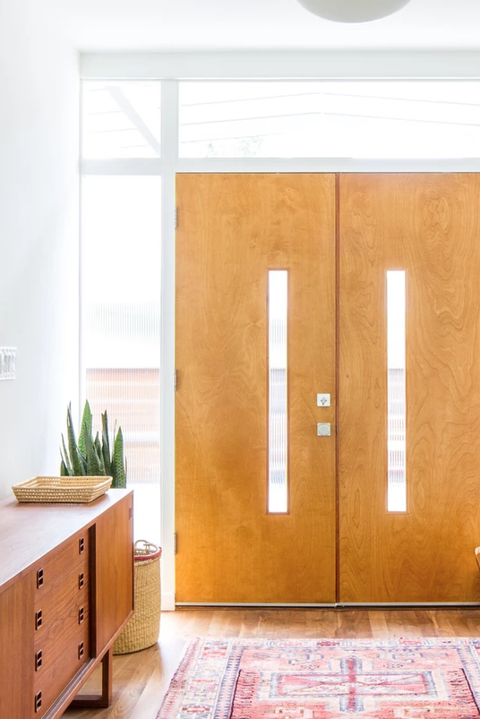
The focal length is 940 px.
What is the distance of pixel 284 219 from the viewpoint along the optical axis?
4642 mm

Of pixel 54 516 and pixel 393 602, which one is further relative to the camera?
pixel 393 602

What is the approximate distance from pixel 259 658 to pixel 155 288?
6.13 feet

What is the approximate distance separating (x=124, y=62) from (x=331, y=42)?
1.02 meters

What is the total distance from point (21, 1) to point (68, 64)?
700 millimetres

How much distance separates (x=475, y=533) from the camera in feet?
14.9

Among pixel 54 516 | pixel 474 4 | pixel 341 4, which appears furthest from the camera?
pixel 474 4

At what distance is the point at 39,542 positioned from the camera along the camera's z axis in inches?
104

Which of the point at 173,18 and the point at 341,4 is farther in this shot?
the point at 173,18

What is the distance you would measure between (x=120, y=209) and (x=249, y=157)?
0.68 metres

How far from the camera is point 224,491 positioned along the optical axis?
181 inches

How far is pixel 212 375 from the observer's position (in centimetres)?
461

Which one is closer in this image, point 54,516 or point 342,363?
point 54,516

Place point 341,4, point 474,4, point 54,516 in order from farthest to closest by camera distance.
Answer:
1. point 474,4
2. point 54,516
3. point 341,4

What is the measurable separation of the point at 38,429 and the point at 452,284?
2089 mm

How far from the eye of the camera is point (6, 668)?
2.18 metres

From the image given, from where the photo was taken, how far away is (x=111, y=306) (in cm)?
470

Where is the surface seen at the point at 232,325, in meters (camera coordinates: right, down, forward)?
(-0.03, -0.16, 4.62)

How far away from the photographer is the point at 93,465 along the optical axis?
3.92m

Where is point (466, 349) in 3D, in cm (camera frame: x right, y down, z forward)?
(110, -5, 457)

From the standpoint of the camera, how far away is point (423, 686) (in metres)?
3.41

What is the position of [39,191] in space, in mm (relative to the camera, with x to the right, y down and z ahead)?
(-839, -702, 4068)

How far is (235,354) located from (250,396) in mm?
218
